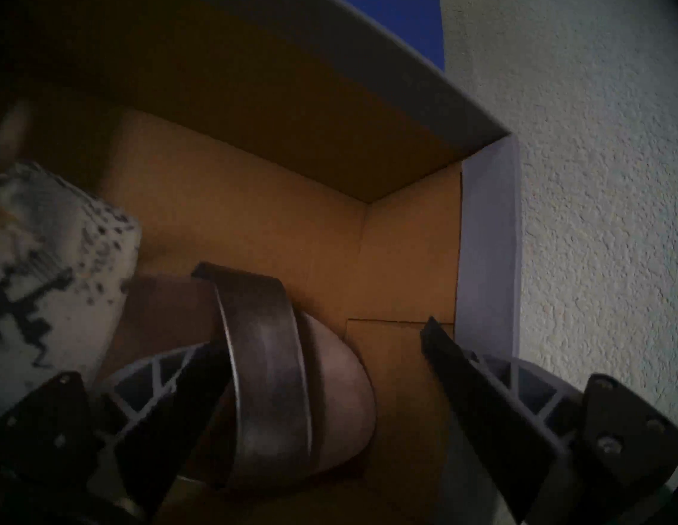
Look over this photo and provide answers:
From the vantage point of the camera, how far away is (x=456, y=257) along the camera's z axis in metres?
0.128

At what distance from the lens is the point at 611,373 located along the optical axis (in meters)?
0.110

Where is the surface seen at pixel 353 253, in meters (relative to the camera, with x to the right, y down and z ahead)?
(0.010, -0.007, 0.196)

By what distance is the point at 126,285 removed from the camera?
0.258ft

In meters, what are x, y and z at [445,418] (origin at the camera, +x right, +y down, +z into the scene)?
(0.044, 0.064, 0.114)

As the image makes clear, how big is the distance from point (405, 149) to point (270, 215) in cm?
8.4

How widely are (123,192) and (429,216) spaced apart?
0.157 m

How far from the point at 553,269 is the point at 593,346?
0.146 ft

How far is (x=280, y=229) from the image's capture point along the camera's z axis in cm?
17.3

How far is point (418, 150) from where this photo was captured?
0.142 m

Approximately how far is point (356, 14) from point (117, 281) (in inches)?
4.34

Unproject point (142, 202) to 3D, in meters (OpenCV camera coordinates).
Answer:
(-0.101, -0.031, 0.138)

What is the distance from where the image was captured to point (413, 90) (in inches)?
4.31

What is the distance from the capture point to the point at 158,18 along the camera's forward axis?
0.284 ft

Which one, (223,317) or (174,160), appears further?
(174,160)

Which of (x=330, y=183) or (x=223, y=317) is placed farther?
(x=330, y=183)

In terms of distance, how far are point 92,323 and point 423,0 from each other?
229 millimetres

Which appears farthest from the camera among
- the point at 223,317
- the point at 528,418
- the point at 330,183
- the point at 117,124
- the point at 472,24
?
the point at 472,24

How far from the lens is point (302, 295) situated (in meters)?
0.179

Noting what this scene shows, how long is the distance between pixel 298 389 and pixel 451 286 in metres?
0.079

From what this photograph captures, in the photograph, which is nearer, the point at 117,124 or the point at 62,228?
the point at 62,228

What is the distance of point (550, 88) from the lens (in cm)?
15.2

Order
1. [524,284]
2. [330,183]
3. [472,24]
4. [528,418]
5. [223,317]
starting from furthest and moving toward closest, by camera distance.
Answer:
[472,24], [330,183], [524,284], [223,317], [528,418]
